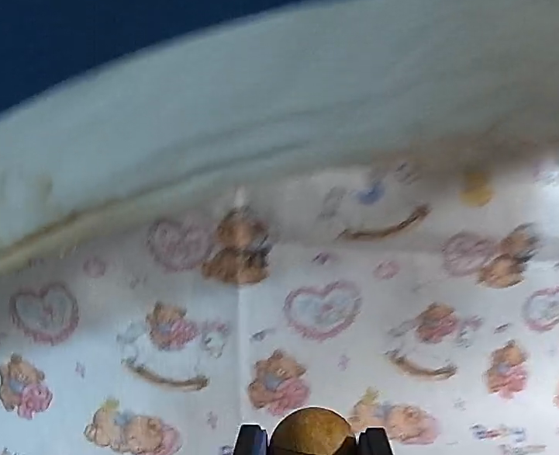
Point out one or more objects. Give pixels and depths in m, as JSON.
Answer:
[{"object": "small round brown fruit", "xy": [314, 452], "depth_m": 0.108}]

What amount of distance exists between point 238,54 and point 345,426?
9.9cm

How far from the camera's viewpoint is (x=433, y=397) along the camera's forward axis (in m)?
0.233

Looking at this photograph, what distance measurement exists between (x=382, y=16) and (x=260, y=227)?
109 millimetres

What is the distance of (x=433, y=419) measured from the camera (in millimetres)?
224

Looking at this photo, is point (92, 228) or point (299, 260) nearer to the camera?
point (92, 228)

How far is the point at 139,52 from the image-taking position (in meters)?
0.115

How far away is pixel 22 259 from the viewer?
12.3cm

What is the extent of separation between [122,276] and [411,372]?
15.2cm

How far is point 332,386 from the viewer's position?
0.752ft

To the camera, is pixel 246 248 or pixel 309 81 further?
pixel 246 248

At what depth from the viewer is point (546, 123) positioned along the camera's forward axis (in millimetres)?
94

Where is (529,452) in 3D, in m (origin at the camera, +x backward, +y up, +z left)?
(-0.201, -0.111, -0.130)

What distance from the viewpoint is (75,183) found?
12.0cm

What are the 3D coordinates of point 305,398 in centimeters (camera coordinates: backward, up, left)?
(-22.6, -8.5, -1.2)

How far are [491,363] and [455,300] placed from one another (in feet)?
0.166

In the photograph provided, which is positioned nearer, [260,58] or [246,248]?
[260,58]

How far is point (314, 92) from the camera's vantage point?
118 millimetres
